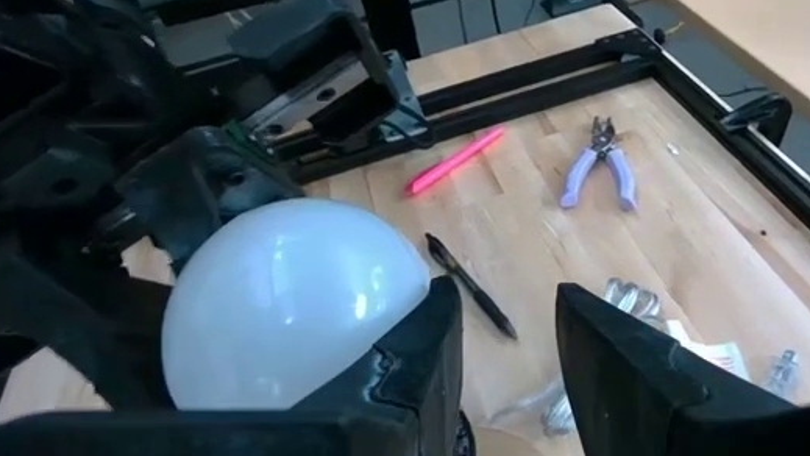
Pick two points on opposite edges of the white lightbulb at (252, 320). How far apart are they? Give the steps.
Actual size ≈ 5.6 cm
Endpoints: (166, 382), (388, 223)
Size in the image = √((388 - 166)² + (382 - 223)²) = 273 px
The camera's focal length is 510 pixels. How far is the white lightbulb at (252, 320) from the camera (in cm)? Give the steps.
Distance from the camera = focal length · actual size / size in the image = 510 · 5.6 / 273 = 10.5 cm
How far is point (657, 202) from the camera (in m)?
0.44
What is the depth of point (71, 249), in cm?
13.6
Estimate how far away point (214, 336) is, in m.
0.10
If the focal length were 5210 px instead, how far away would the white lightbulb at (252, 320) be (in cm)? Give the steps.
Distance from the camera = focal length · actual size / size in the image = 5210 · 5.6 / 273 = 106.9 cm
